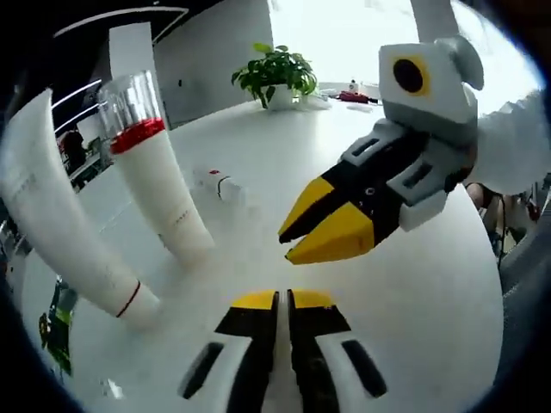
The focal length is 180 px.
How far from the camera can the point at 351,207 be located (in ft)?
0.293

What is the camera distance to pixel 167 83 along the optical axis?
2106 millimetres

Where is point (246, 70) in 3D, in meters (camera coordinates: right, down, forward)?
(-0.147, -0.628, 0.654)

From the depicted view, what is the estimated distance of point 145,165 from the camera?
0.091m

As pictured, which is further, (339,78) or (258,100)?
(339,78)

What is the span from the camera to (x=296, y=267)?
14.3 centimetres

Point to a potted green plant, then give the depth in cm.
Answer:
[275,76], 63.4 cm

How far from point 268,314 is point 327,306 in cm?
3.1

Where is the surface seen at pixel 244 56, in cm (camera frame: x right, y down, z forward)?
(-45.7, -198.5, 175.8)

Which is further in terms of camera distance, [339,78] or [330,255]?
[339,78]

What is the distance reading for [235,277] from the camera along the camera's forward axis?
0.455ft

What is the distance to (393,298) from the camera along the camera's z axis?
10.6cm

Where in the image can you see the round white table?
(430,283)

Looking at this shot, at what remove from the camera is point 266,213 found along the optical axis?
198mm

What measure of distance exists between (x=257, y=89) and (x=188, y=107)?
95.49 inches

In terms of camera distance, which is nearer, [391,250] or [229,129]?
[391,250]

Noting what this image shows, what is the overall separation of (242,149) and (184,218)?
0.271 meters

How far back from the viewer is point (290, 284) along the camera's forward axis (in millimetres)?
131

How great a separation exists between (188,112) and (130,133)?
3088 mm
